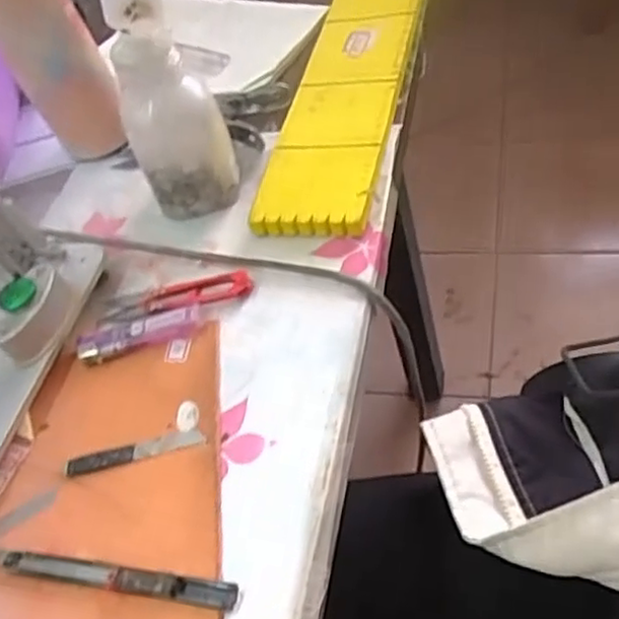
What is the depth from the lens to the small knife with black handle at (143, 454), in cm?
38.2
